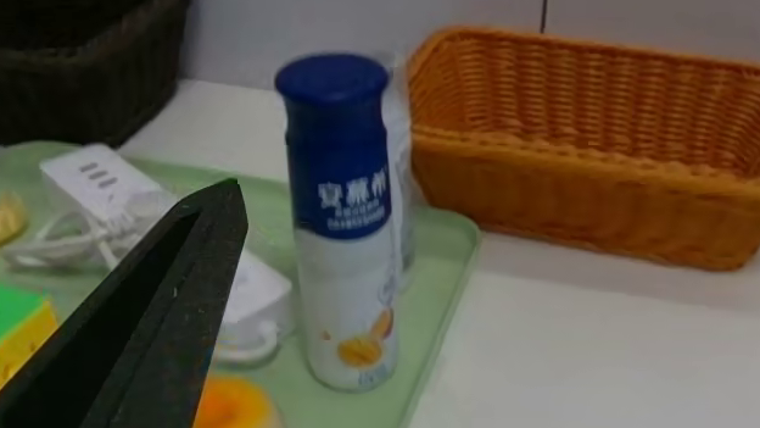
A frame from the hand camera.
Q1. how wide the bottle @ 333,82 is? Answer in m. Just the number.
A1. 0.043

